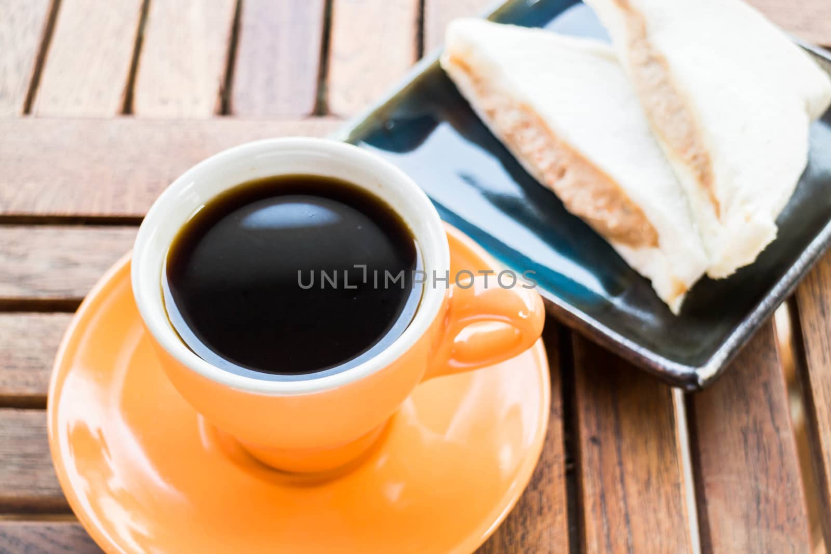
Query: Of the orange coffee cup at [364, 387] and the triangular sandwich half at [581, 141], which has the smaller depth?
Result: The orange coffee cup
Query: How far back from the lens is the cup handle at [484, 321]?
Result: 270 mm
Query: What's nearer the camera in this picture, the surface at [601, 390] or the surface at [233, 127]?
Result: The surface at [601, 390]
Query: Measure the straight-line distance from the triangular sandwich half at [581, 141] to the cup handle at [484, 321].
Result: 116 mm
